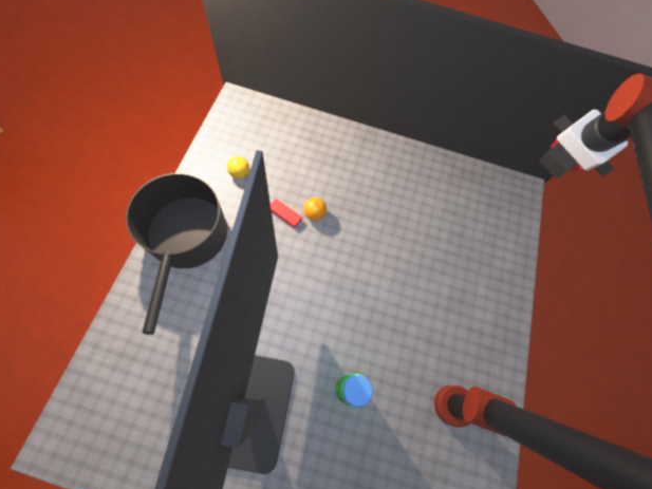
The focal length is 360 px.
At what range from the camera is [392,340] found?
2.791 feet

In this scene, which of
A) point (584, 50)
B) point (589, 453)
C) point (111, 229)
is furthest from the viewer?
point (111, 229)

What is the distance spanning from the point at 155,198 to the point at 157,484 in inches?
28.03

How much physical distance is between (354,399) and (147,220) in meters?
0.64

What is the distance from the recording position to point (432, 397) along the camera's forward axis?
812 mm

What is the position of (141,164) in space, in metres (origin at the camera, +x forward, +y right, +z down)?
(1.872, -0.955, -0.415)

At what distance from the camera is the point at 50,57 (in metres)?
2.07

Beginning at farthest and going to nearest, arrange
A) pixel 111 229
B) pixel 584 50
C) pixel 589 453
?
pixel 111 229
pixel 584 50
pixel 589 453

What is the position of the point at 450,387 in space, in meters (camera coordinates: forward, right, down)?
(0.792, 0.274, 0.313)

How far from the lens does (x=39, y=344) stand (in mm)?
1533

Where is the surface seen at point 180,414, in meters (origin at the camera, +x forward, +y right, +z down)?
(0.316, -0.126, 0.148)

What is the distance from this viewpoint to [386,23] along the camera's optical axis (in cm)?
77.0

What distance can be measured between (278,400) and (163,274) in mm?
361

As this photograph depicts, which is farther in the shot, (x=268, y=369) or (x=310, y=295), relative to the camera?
(x=310, y=295)

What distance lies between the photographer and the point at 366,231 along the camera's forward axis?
3.103 ft

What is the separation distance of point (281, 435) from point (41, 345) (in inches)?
53.14

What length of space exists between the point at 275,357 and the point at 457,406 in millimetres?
396

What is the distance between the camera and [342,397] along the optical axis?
27.14 inches

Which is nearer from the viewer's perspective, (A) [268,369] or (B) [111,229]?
(A) [268,369]

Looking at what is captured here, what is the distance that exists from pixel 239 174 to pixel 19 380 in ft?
4.49

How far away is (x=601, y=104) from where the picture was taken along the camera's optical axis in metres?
0.78

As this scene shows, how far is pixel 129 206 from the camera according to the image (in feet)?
2.62

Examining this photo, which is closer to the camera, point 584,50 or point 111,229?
point 584,50
